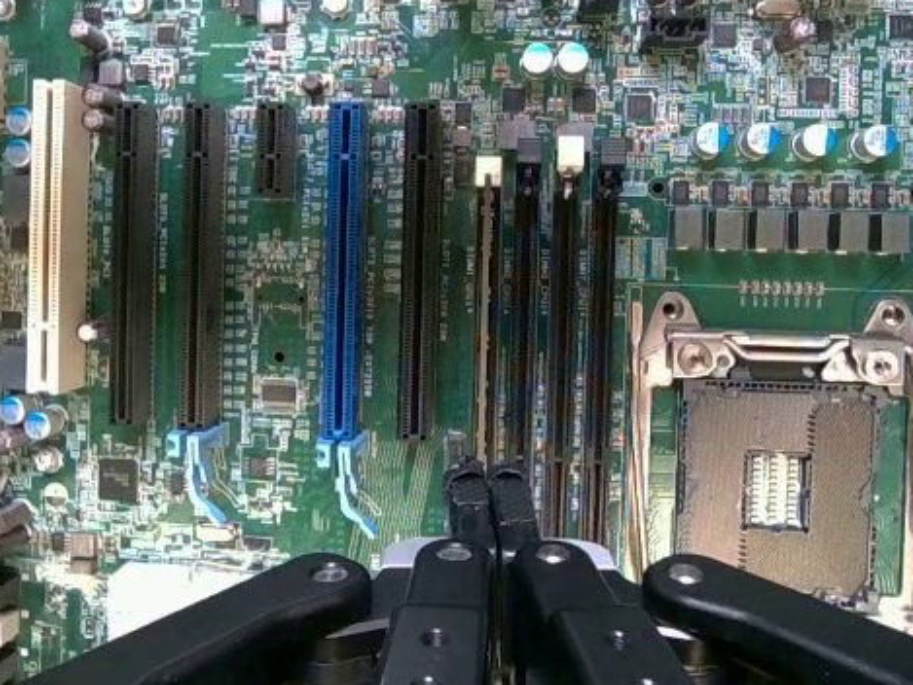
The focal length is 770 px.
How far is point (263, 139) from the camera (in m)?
0.207
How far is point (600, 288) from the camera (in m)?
0.201
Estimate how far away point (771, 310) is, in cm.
20.2
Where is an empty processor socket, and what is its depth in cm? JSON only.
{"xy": [777, 473], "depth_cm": 20.1}
